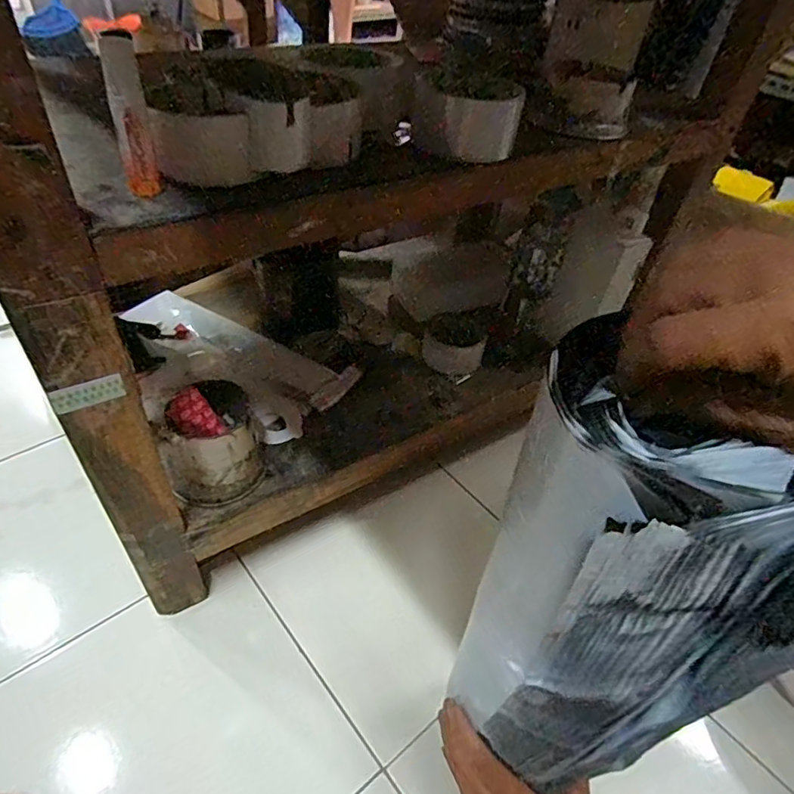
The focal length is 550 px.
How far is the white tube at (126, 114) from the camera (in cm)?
32.7
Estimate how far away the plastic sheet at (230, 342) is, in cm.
73.8
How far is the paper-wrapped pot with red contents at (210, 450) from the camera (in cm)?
55.1
